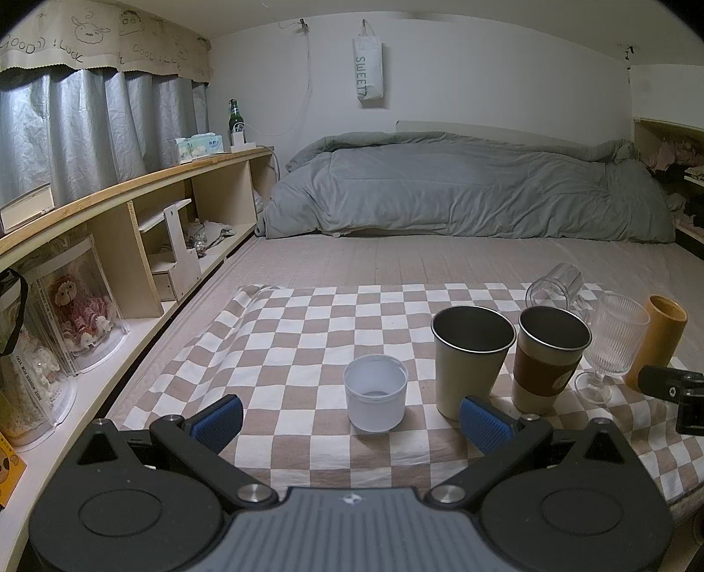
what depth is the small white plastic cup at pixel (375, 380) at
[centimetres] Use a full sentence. In this image, the depth of the small white plastic cup at pixel (375, 380) is roughly 35.9 cm.
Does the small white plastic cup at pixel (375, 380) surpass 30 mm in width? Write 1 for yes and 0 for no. 1
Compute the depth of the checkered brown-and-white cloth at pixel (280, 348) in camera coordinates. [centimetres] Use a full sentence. The range from the camera to the checkered brown-and-white cloth at pixel (280, 348) is 46.1 cm.
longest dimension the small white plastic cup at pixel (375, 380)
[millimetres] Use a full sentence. The object referred to as the small white plastic cup at pixel (375, 380) is roughly 84 mm long.
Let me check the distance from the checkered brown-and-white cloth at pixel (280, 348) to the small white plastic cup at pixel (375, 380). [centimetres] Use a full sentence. Measured in 3D, the distance from the checkered brown-and-white cloth at pixel (280, 348) to the small white plastic cup at pixel (375, 380) is 16.4 cm.
